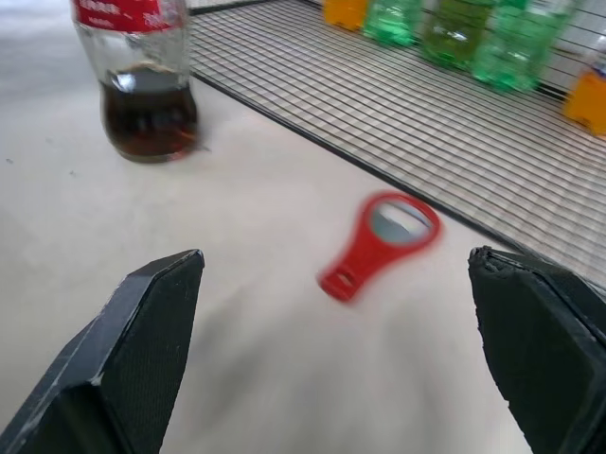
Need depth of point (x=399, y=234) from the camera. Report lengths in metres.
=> 0.203 metres
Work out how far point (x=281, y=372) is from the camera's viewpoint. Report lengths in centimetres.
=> 13.9 centimetres
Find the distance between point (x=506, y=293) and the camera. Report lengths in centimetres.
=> 8.0 centimetres
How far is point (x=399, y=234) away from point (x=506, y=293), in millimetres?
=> 124 millimetres
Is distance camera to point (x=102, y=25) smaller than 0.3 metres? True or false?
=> true
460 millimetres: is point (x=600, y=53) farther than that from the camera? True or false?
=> false
